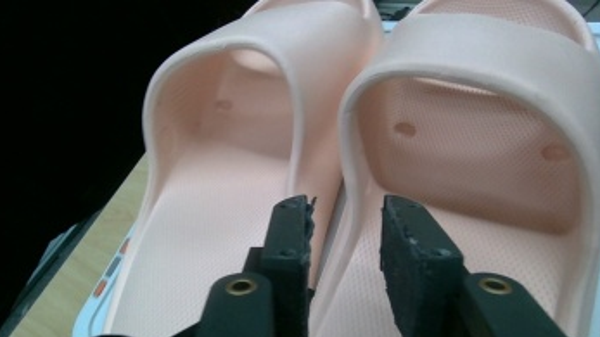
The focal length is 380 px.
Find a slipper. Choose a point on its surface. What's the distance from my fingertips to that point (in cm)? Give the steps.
Where the fingertips would meet: at (345, 229), depth ≈ 11.2 cm
Slipper: at (244, 94), depth ≈ 22.8 cm
Forward = object depth − fingertip depth = 22.8 − 11.2 = 11.6 cm
Right of the fingertips ≈ -5.2 cm
Down from the fingertips ≈ -7.5 cm
Straight-line distance = √(forward² + right² + down²) = √(11.6² + (-5.2)² + (-7.5)²) = 14.8 cm
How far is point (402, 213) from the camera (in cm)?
9.6
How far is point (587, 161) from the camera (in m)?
0.111
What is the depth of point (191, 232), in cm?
18.3
